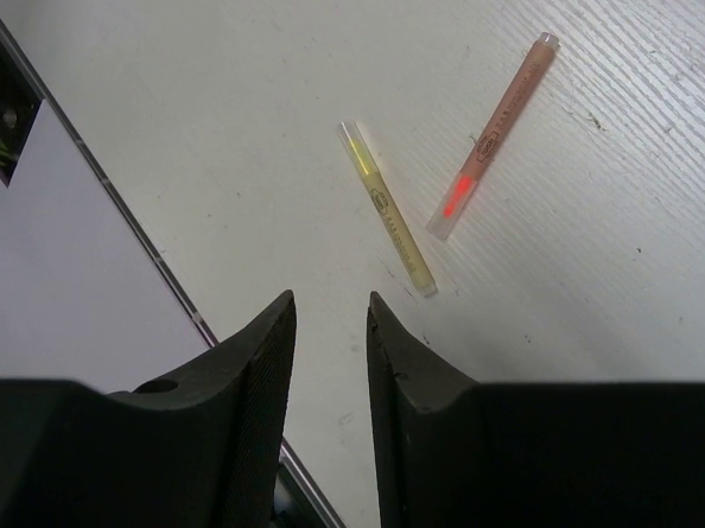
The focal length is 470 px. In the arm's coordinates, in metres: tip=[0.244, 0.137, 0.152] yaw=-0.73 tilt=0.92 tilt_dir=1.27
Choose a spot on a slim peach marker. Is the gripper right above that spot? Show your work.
Slim peach marker: at (541, 53)
Where the gripper would land: (455, 262)
Gap right in the picture ≈ 0.044 m
Gap up in the picture ≈ 0.109 m
Picture right, in the arm's axes = (cos(yaw), sin(yaw)) = (cos(-0.73), sin(-0.73)) = (0.745, -0.667)
Picture up, in the arm's axes = (-sin(yaw), cos(yaw)) = (0.667, 0.745)
Move = gap right * picture right + gap up * picture up = 0.044 * (0.745, -0.667) + 0.109 * (0.667, 0.745) = (0.105, 0.052) m
Target = tip + move = (0.244, 0.137) + (0.105, 0.052) = (0.349, 0.189) m
Distance to move = sqrt(0.105^2 + 0.052^2) = 0.117 m
Lined up (within 0.02 m)? 0.117 >= 0.02, so no
